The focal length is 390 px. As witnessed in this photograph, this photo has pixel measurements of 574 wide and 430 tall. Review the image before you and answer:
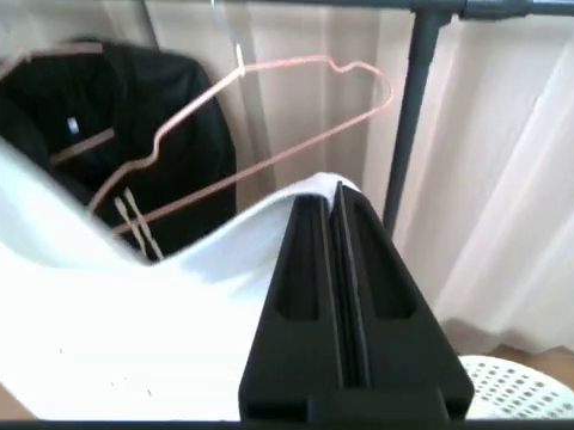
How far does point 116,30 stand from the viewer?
0.640 meters

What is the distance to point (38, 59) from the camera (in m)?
0.477

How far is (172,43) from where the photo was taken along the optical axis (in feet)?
2.100

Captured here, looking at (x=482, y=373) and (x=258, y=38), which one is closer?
(x=258, y=38)

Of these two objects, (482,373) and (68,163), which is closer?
(68,163)

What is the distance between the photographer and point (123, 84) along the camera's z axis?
1.828 feet

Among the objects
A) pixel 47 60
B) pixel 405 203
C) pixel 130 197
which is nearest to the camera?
pixel 47 60

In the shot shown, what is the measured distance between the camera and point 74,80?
52.3cm

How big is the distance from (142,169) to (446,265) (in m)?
0.732

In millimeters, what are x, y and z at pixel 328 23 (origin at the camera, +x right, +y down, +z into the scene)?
(64, -301, 603)

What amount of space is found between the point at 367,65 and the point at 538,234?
527mm

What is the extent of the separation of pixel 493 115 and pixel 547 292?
1.849ft

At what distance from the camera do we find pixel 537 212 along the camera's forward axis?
2.497ft

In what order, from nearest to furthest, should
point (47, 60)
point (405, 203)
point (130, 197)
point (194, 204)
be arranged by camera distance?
1. point (47, 60)
2. point (130, 197)
3. point (194, 204)
4. point (405, 203)

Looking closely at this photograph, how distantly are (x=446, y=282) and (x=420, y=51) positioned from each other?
2.583ft

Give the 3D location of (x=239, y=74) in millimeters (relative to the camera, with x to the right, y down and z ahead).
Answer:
(-80, -238, 659)

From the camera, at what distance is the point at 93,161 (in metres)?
0.555

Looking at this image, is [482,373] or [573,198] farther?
[482,373]

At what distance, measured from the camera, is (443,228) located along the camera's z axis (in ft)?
2.856

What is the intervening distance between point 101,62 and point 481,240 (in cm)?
81.2

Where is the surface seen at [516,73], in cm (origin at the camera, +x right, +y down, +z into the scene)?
(34.6, -21.5, 57.0)

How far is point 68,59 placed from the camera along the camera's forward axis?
0.504 metres

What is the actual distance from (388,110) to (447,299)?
65.1cm
